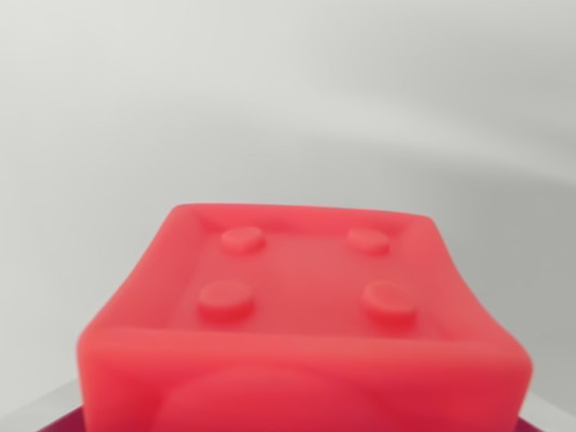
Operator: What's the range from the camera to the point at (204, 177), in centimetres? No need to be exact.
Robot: 23 cm
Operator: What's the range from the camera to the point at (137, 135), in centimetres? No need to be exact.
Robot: 23 cm
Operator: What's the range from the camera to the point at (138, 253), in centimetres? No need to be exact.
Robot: 24 cm
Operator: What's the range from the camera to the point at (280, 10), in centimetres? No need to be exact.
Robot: 21 cm
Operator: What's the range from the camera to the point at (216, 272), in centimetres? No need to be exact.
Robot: 8 cm
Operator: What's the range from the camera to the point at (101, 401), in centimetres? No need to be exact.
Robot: 7 cm
